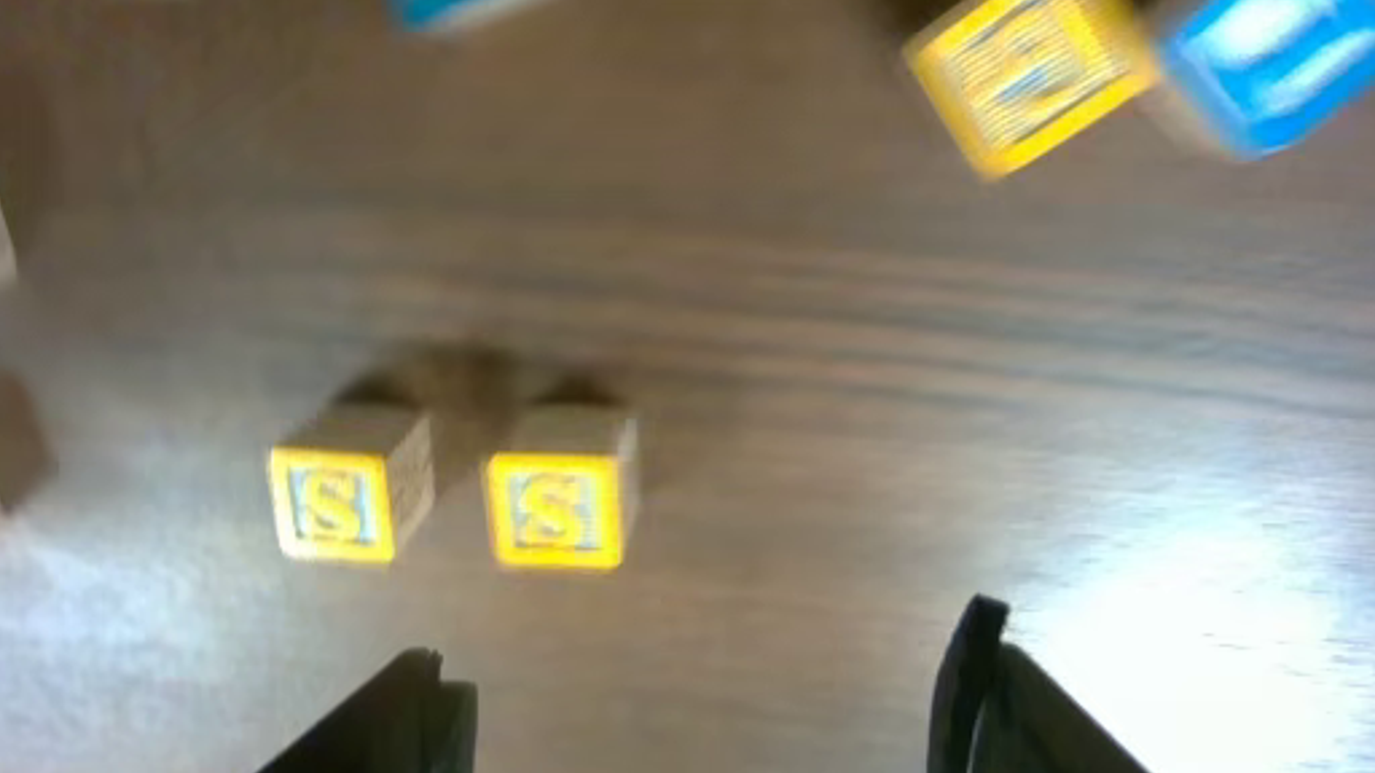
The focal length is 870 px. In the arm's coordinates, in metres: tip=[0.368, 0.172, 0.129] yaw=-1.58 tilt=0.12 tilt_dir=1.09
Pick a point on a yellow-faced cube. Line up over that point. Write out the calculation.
Yellow-faced cube: pixel (353, 468)
Where the gripper would land: (716, 327)
Gap right in the image ~ -0.087 m
Gap up in the image ~ -0.030 m
Image right, in the arm's axes = (cos(yaw), sin(yaw)) = (cos(-1.58), sin(-1.58)) = (-0.009, -1.000)
Image up, in the arm's axes = (-sin(yaw), cos(yaw)) = (1.000, -0.009)
Move = gap right * image right + gap up * image up = -0.087 * (-0.009, -1.000) + (-0.030) * (1.000, -0.009) = (-0.029, 0.087) m
Goal = tip + move = (0.368, 0.172) + (-0.029, 0.087) = (0.339, 0.259) m
Distance to move = sqrt((-0.029)**2 + 0.087**2) = 0.092 m
Lined up before moving (within 0.02 m)? 0.092 >= 0.02, so no
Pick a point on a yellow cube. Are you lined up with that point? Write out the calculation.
Yellow cube: pixel (1032, 60)
Where the gripper would land: (716, 327)
Gap right in the image ~ 0.059 m
Gap up in the image ~ 0.065 m
Image right, in the arm's axes = (cos(yaw), sin(yaw)) = (cos(-1.58), sin(-1.58)) = (-0.009, -1.000)
Image up, in the arm's axes = (-sin(yaw), cos(yaw)) = (1.000, -0.009)
Move = gap right * image right + gap up * image up = 0.059 * (-0.009, -1.000) + 0.065 * (1.000, -0.009) = (0.064, -0.060) m
Goal = tip + move = (0.368, 0.172) + (0.064, -0.060) = (0.432, 0.112) m
Distance to move = sqrt(0.064**2 + (-0.060)**2) = 0.088 m
Lined up (within 0.02 m)? 0.088 >= 0.02, so no
